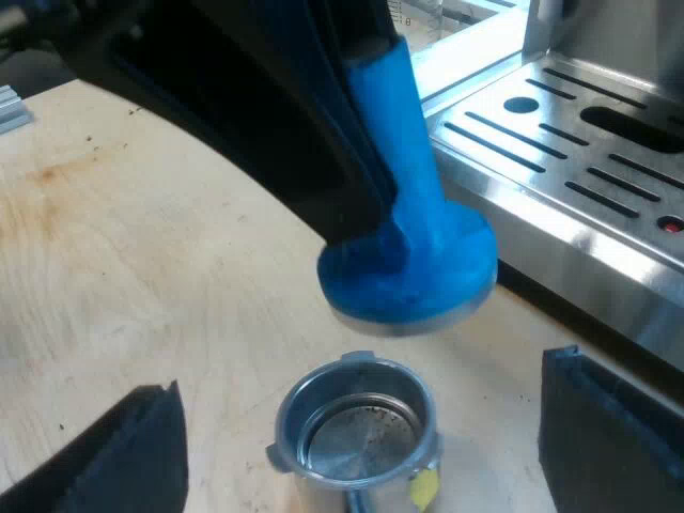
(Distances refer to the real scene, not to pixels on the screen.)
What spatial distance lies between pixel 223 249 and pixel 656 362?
235 mm

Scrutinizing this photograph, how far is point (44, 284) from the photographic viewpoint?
378 millimetres

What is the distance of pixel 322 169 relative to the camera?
0.15m

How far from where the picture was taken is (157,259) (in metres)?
0.38

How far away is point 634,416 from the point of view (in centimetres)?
8.3

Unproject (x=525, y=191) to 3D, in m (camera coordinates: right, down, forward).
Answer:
(0.080, -0.035, 0.300)

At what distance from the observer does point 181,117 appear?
0.14 metres

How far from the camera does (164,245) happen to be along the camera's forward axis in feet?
1.29

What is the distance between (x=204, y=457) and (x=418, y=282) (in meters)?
0.16

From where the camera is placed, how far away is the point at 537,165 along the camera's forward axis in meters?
0.31

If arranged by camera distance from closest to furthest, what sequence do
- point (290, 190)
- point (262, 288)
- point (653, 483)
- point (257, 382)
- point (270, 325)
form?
point (653, 483)
point (290, 190)
point (257, 382)
point (270, 325)
point (262, 288)

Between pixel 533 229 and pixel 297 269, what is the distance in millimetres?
134

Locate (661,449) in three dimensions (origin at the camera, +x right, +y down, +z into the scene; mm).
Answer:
(36, 21, 76)

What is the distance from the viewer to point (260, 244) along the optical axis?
15.10 inches

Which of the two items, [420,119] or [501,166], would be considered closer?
[420,119]

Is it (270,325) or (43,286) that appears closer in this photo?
(270,325)

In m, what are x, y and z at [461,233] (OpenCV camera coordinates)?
(0.029, -0.009, 0.171)

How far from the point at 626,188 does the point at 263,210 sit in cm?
21.1

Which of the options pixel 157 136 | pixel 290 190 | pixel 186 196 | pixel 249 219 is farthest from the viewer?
pixel 157 136

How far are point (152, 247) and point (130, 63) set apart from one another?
27.3 cm

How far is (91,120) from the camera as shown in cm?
52.3

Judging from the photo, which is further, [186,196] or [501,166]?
[186,196]

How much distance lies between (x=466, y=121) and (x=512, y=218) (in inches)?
3.03
